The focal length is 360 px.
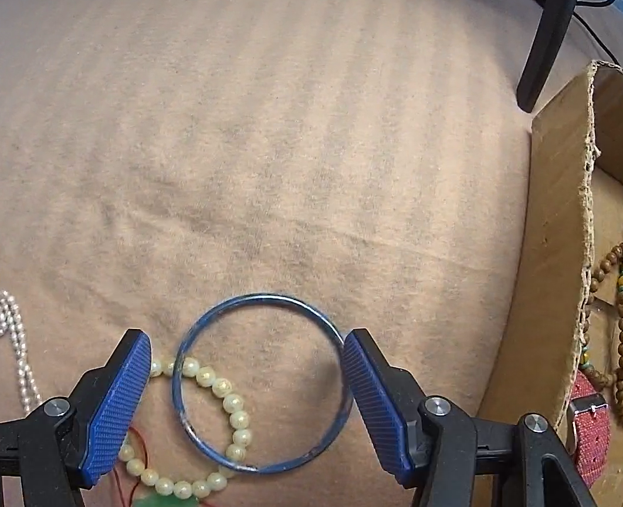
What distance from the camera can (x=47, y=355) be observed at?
0.408 ft

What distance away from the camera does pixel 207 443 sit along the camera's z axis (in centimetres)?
12.4

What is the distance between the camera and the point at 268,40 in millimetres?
163

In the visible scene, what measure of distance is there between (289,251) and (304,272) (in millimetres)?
10

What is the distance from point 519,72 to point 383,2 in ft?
0.302

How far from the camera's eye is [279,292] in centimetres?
13.8

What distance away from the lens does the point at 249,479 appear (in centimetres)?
12.1

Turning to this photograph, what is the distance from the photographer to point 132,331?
104mm

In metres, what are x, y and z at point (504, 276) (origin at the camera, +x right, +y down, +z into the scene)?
(0.087, 0.011, 0.144)

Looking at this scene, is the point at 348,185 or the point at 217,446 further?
the point at 348,185

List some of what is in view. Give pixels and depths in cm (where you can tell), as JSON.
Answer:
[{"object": "pale yellow bead bracelet", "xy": [236, 419]}, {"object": "red watch strap", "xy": [589, 427]}, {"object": "blue bangle", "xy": [260, 379]}, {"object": "cardboard box", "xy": [554, 227], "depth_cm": 11.4}]

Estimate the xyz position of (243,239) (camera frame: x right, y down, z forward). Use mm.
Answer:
(-27, -6, 141)

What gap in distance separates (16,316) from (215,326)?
0.327 feet

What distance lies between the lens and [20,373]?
0.387 ft

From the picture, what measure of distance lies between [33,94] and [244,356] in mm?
191

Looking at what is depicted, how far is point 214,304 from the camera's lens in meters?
0.135

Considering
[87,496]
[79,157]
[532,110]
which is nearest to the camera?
[87,496]

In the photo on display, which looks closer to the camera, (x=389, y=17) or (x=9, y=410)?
(x=9, y=410)
